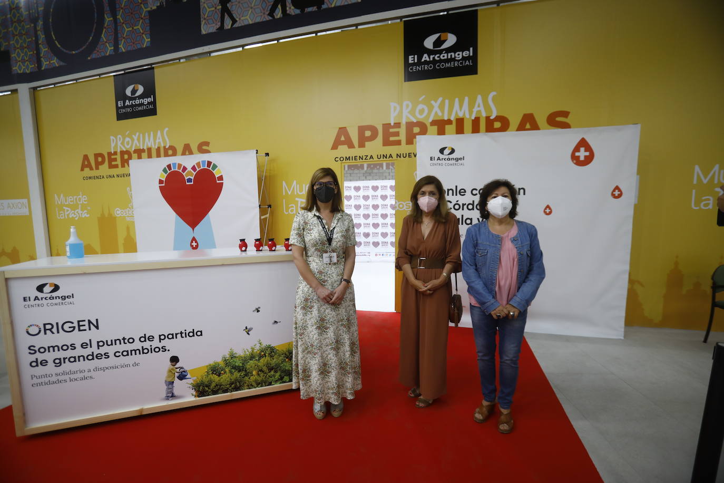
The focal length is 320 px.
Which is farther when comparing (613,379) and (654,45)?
(654,45)

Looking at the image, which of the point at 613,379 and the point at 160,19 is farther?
the point at 160,19

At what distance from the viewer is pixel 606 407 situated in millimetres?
2211

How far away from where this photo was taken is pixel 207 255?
226cm

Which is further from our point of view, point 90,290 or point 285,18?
point 285,18

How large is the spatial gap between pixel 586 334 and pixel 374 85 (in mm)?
3764

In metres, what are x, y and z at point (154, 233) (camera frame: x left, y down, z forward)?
(3.02, -0.11, 4.66)

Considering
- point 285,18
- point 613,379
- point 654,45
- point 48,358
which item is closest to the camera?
point 48,358

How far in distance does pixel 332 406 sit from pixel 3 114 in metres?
7.80

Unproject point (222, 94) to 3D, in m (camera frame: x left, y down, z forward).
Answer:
(1.99, -2.11, 4.59)

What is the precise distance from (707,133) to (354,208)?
5.03 metres

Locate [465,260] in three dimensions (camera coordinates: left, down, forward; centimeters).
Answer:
(-64, 12, 198)

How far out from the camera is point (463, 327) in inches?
147

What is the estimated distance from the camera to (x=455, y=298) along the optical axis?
2.17 meters

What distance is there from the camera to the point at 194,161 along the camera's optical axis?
174 inches

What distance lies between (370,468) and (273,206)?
141 inches

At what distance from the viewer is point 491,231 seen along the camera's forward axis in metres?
1.94

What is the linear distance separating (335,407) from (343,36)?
416cm

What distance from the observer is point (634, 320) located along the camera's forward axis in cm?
366

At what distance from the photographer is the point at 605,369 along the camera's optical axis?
274 centimetres

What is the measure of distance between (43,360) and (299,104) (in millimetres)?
3659

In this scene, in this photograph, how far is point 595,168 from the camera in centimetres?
332

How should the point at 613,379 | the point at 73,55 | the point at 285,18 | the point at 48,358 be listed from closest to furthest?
1. the point at 48,358
2. the point at 613,379
3. the point at 285,18
4. the point at 73,55
